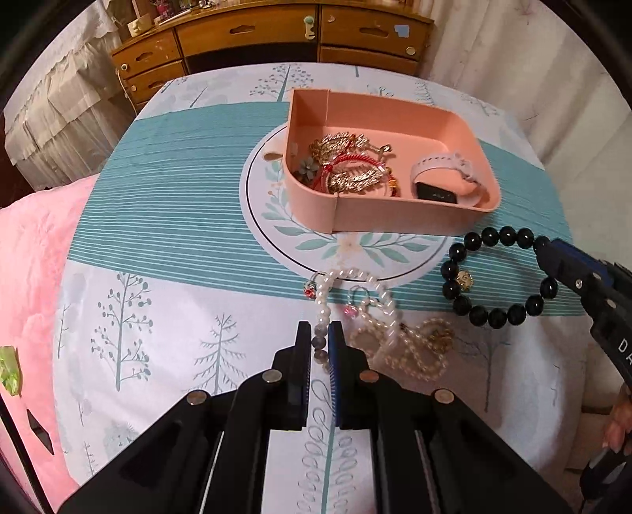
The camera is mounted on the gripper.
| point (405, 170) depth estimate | 20.7 centimeters. |
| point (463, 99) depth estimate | 27.2 centimeters. |
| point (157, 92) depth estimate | 27.3 centimeters. |
